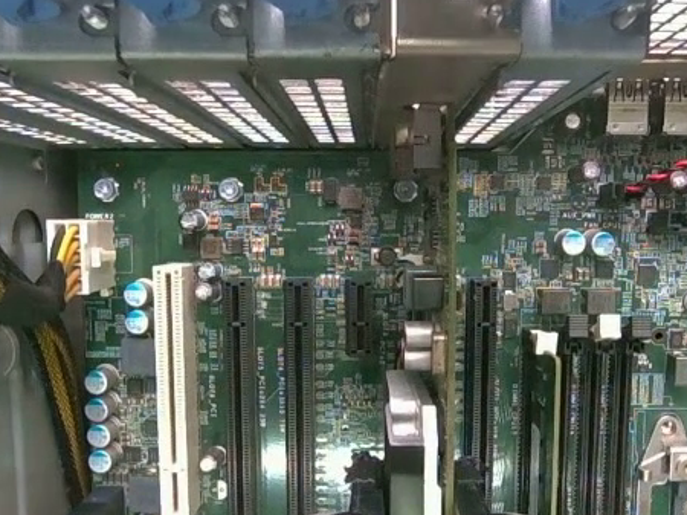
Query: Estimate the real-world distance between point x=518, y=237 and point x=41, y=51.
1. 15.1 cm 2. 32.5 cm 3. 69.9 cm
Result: 1
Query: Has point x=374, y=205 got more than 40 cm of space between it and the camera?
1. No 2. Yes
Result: 1
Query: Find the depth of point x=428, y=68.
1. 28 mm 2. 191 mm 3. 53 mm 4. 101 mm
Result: 4
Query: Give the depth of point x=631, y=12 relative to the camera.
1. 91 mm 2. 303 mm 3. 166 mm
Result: 1
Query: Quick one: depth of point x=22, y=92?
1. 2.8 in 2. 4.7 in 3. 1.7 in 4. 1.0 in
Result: 2
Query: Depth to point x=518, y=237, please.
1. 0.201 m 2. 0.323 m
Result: 1
